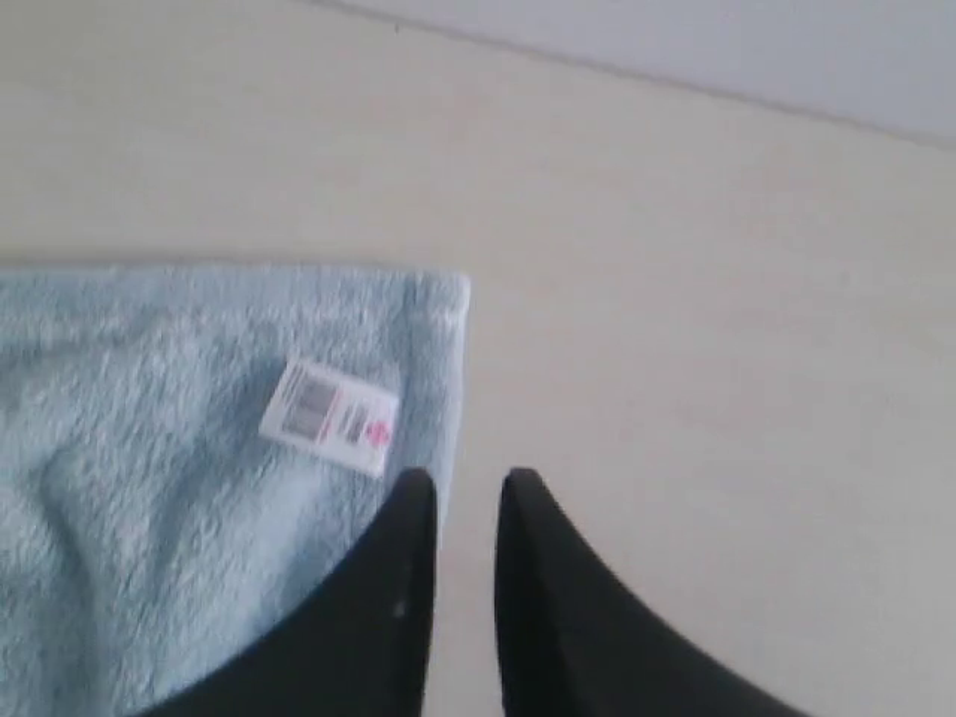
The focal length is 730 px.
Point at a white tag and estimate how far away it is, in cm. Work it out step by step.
Location: (323, 411)
Opposite edges: (275, 394), (392, 437)
Apparent span = sqrt((392 - 275)**2 + (437 - 394)**2) = 125 px
Physical span ~ 4.5 cm
Distance = focal length * physical span / apparent span = 730 * 4.5 / 125 = 26.3 cm
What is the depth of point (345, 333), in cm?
27.6
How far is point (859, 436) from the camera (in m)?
0.308
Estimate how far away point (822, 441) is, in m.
0.304
